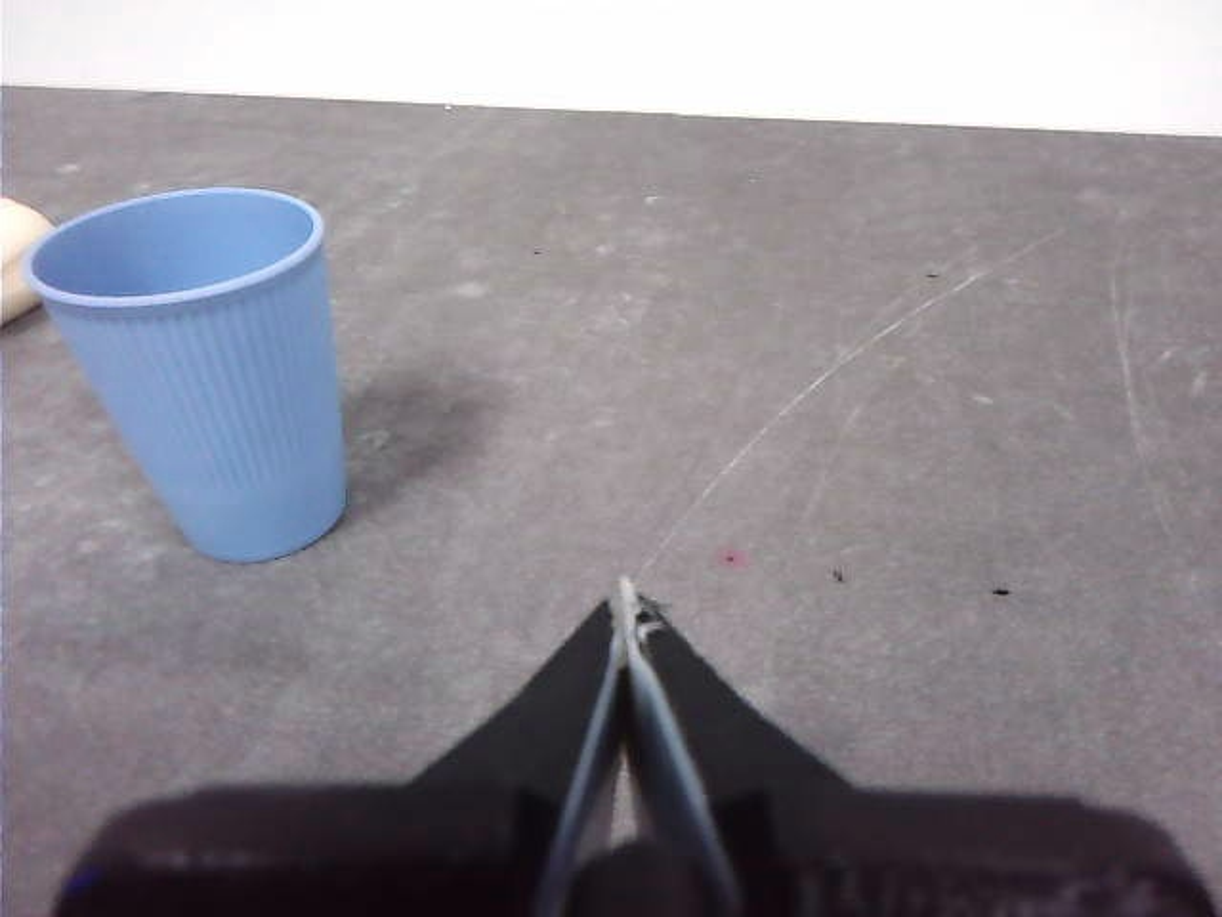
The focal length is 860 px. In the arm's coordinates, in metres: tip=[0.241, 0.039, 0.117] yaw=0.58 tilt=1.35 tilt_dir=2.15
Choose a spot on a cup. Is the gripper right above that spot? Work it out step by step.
Cup: pixel (201, 373)
Going straight down, the gripper lands: below the image
Error right in the image ≈ -0.117 m
Error up in the image ≈ 0.115 m
Image right, in the arm's axes = (cos(yaw), sin(yaw)) = (cos(0.58), sin(0.58)) = (0.836, 0.548)
Image up, in the arm's axes = (-sin(yaw), cos(yaw)) = (-0.548, 0.836)
Move = error right × image right + error up × image up = -0.117 × (0.836, 0.548) + 0.115 × (-0.548, 0.836) = (-0.161, 0.032) m
Goal = tip + move = (0.241, 0.039) + (-0.161, 0.032) = (0.080, 0.071) m
Distance to move = √((-0.161)² + 0.032²) = 0.164 m
Lined up (within 0.02 m)? 0.164 ≥ 0.02, so no
